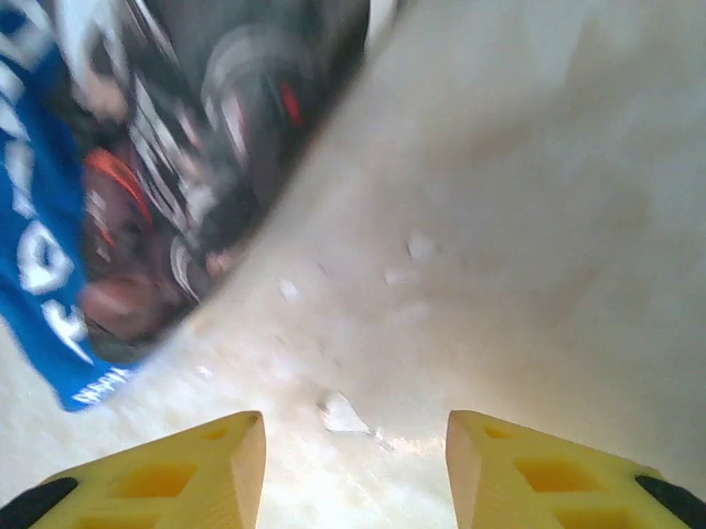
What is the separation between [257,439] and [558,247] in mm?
75

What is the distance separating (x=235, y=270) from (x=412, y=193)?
0.226ft

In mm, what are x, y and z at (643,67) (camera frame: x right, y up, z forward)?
(56, 39, 83)

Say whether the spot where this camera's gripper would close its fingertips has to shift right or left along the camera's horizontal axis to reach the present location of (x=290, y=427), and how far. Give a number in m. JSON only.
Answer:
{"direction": "left", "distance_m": 0.021}

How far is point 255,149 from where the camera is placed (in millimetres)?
122

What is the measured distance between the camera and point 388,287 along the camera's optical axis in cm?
11.6

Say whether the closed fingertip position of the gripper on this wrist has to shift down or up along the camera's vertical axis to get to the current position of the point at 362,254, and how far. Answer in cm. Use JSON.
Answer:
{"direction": "up", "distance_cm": 3.9}

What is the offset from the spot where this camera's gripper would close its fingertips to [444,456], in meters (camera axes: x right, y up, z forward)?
(0.023, -0.013, 0.017)

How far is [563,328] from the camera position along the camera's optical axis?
3.68 inches

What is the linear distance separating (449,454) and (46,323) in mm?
174

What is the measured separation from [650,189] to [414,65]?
0.060 metres

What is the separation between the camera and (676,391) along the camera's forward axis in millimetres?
83

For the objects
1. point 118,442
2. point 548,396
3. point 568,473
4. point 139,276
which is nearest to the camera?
point 568,473

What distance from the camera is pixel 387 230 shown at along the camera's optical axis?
4.52 inches

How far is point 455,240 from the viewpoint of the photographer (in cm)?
10.5

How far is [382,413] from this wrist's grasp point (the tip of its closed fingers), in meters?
0.028

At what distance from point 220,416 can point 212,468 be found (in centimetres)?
9.7

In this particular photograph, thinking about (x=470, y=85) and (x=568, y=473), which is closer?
(x=568, y=473)

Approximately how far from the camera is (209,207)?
0.134m

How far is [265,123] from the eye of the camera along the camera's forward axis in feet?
0.392

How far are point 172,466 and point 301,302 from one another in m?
0.068

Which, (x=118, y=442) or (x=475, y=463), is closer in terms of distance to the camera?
(x=475, y=463)

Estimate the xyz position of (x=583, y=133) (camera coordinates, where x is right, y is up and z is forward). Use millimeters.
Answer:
(47, 28, 89)

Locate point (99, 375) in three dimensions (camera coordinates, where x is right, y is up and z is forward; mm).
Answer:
(-102, -43, 173)

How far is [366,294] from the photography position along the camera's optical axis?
12.0 cm

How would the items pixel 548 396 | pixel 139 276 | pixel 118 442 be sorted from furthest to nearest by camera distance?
1. pixel 118 442
2. pixel 139 276
3. pixel 548 396
